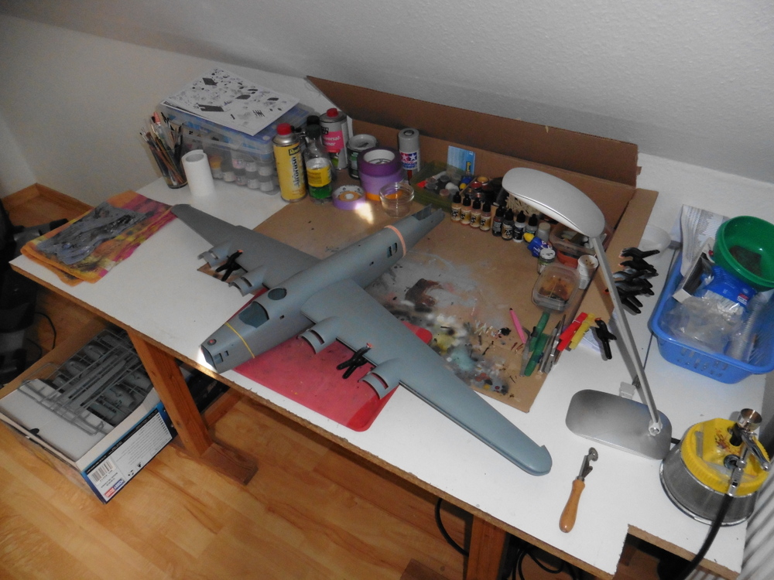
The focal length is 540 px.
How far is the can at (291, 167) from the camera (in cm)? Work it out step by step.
Edge pixels: (283, 122), (295, 201)
Actual span ≈ 20.8 cm
Apparent span = √((295 − 283)² + (201 − 122)²) = 80 px
Distance from the camera = focal length × actual span ÷ apparent span = 540 × 20.8 ÷ 80 = 140.4 cm
